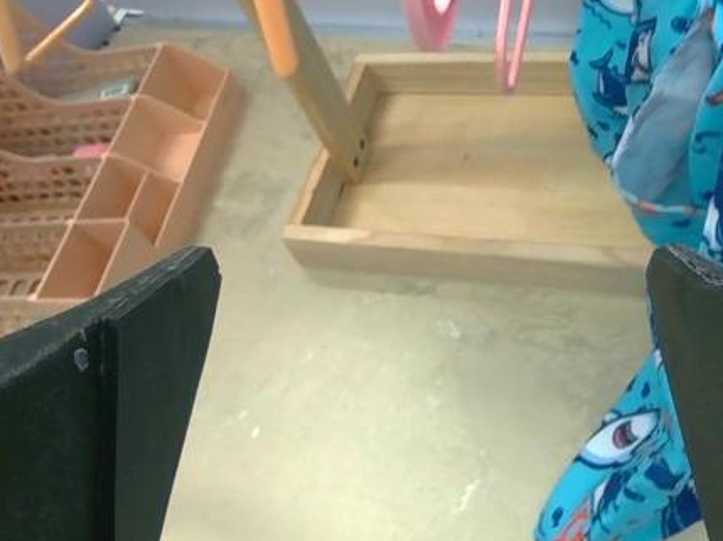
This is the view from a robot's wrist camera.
**Question:** Please find the distance between the pink hook at pixel <428, 9> and the gripper's fingertips. In centimeters, please. Leave out the unit.
**Answer:** 12.9

